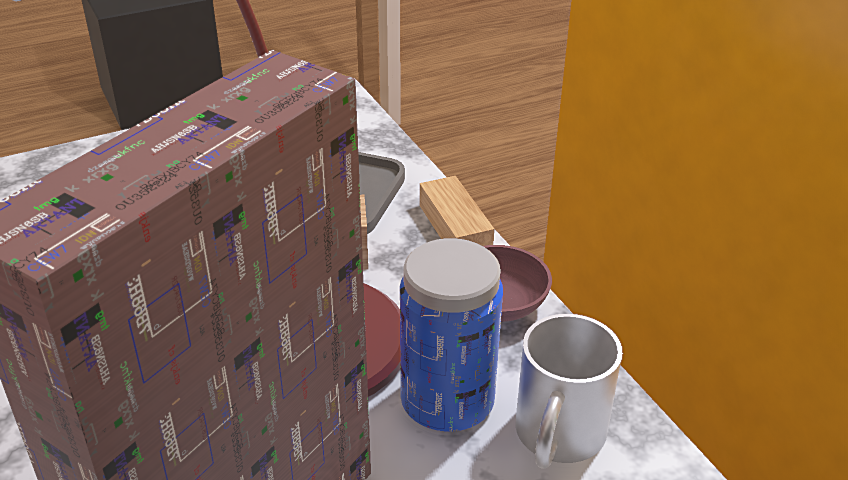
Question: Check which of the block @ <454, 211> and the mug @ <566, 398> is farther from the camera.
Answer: That would be the block.

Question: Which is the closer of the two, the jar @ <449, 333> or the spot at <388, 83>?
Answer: Pretty sure it's the jar @ <449, 333>.

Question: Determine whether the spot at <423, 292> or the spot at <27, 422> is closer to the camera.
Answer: The spot at <27, 422> is in front.

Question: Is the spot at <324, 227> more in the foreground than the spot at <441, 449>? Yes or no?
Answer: yes

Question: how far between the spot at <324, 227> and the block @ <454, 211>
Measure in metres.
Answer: Estimated: 0.386m.

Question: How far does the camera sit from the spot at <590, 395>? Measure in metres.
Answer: 0.655m, roughly.

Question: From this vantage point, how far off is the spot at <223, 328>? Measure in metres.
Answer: 0.474m or so.

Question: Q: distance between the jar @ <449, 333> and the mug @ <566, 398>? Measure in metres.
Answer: Best guess: 0.092m.

